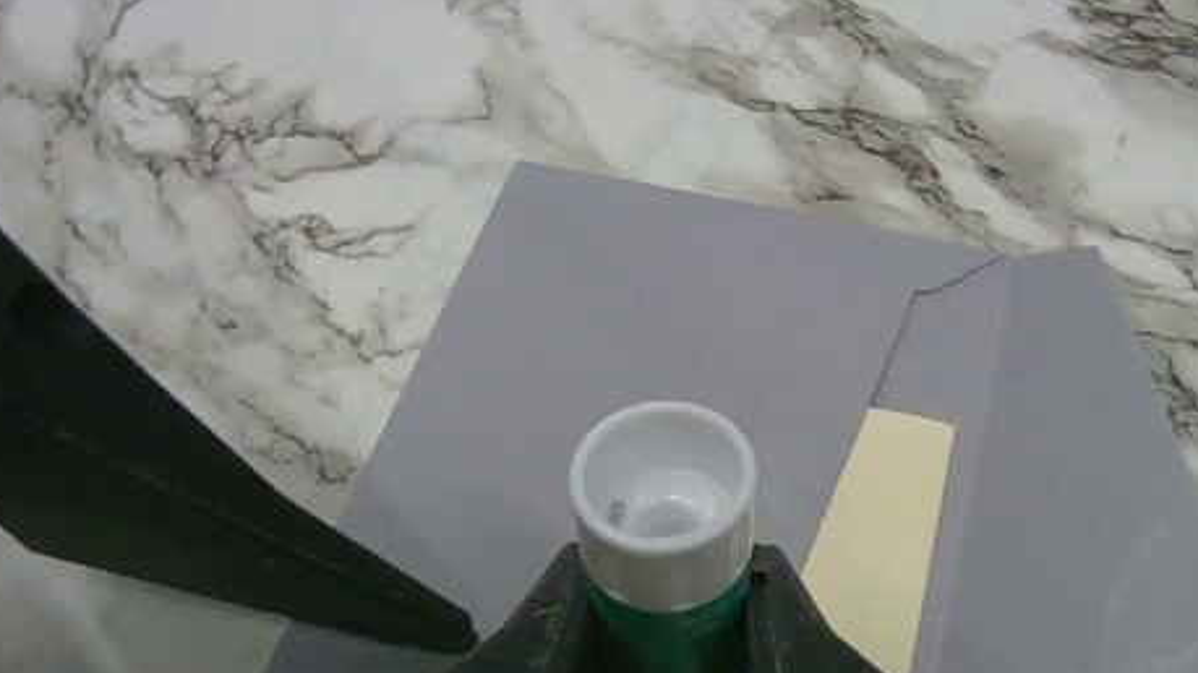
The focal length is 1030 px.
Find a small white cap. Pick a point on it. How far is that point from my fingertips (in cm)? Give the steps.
Where the fingertips would meet: at (677, 574), depth ≈ 14.9 cm
Small white cap: at (664, 478), depth ≈ 10.9 cm
Forward = object depth − fingertip depth = 10.9 − 14.9 = -4.0 cm
Right of the fingertips ≈ 0.0 cm
Down from the fingertips ≈ -1.5 cm
Total distance = √(forward² + right² + down²) = √((-4.0)² + 0.0² + (-1.5)²) = 4.3 cm
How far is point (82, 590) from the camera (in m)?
0.186
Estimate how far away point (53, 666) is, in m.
0.179
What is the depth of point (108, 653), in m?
0.180
